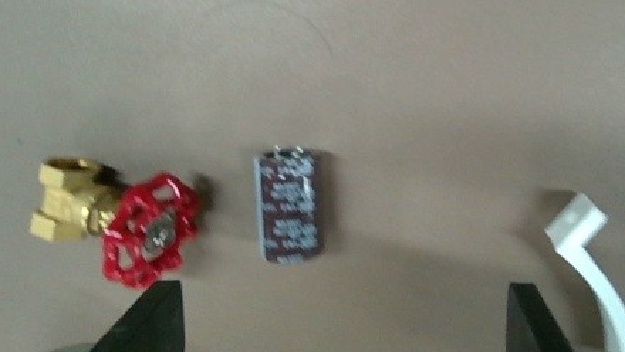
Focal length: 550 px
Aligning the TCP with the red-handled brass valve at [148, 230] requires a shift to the left.
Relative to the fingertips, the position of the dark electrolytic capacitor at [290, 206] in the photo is higher.
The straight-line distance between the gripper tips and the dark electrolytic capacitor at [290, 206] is 8 cm.
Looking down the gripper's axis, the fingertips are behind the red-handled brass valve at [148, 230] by 7 cm.
